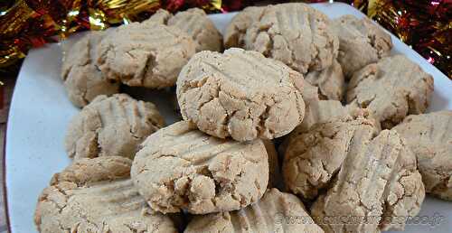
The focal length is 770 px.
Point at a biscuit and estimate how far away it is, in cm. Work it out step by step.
Position in the image: (198, 172)
Edges: (133, 166), (267, 175)
Apparent size = √((267 - 133)² + (175 - 166)²) = 134 px
True size ≈ 5.0 cm
Depth = focal length × true size / apparent size = 770 × 5.0 / 134 = 28.7 cm
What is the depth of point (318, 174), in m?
0.315
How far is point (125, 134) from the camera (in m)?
0.351
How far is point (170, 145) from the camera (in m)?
0.298
